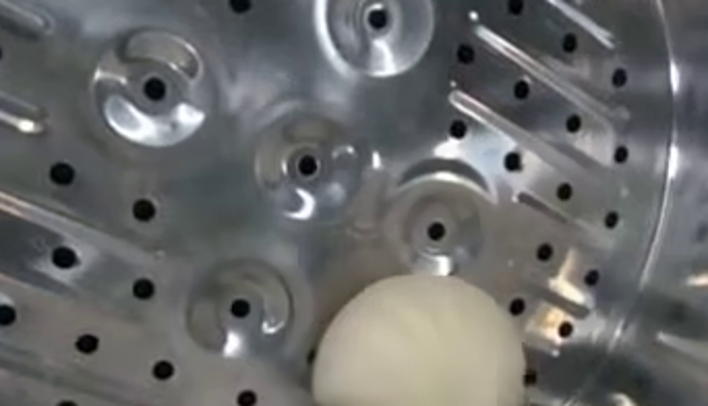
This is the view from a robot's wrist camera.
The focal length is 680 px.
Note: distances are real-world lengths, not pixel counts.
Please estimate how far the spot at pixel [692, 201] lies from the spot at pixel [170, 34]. Close to 0.185 m.
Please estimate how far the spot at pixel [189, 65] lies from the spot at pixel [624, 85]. Close to 0.152 m.
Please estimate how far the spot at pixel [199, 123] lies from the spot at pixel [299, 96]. Close to 0.031 m.
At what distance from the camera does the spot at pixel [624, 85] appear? Roughly 0.249 m.
